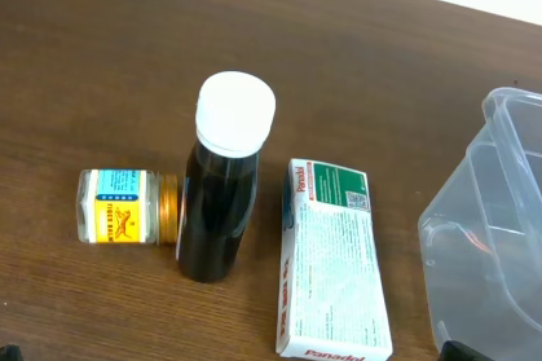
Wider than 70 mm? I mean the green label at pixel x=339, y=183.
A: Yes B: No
B
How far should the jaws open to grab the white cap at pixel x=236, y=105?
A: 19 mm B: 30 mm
B
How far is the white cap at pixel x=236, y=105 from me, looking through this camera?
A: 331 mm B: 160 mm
B
